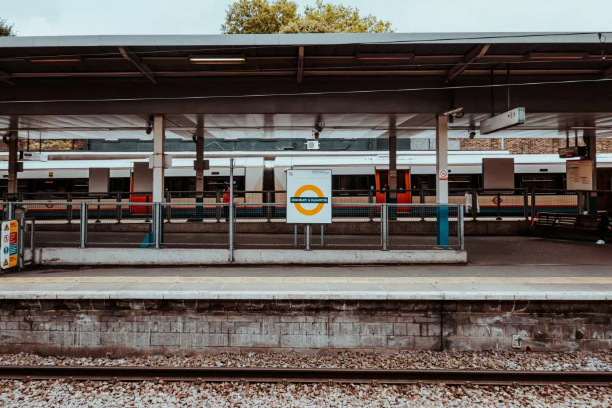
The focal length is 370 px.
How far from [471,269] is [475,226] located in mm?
6142

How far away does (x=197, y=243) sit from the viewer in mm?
9633

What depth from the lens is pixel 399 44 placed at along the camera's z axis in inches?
332

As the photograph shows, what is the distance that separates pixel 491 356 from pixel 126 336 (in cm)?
598

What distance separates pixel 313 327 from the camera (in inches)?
243

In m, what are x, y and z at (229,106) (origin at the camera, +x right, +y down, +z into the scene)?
(-2.20, -2.80, 10.73)

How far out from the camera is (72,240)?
9.92 m

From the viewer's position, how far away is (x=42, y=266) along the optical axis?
918 centimetres

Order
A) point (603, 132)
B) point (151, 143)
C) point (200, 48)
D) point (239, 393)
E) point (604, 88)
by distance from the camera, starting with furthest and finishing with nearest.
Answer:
point (151, 143), point (603, 132), point (604, 88), point (200, 48), point (239, 393)

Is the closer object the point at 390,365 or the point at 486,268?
the point at 390,365

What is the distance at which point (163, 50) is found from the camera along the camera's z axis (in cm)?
863

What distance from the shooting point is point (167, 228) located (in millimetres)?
13625

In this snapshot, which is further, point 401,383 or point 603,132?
point 603,132

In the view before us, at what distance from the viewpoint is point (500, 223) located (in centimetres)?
1403

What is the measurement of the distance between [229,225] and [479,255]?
22.2 ft

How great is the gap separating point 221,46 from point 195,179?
10.7m

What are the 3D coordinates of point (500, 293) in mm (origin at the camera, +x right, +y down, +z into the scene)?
(3160, 1459, 6086)

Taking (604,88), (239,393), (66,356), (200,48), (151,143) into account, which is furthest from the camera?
(151,143)

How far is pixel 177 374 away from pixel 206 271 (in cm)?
320

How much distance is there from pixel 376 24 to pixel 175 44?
92.1 ft

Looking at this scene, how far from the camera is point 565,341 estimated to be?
20.1 ft

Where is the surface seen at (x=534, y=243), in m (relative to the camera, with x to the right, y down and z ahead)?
(7.43, 1.28, 12.18)

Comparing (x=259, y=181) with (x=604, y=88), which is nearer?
(x=604, y=88)
